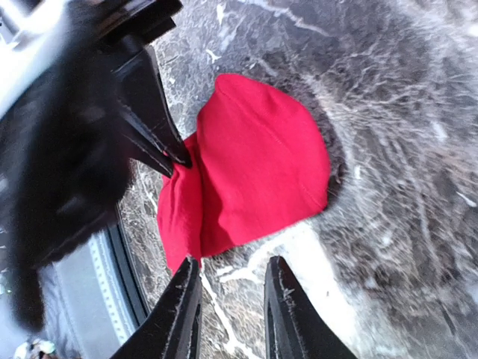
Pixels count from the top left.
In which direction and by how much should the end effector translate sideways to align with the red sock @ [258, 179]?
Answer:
12 mm to the right
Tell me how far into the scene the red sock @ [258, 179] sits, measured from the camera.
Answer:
about 132 mm
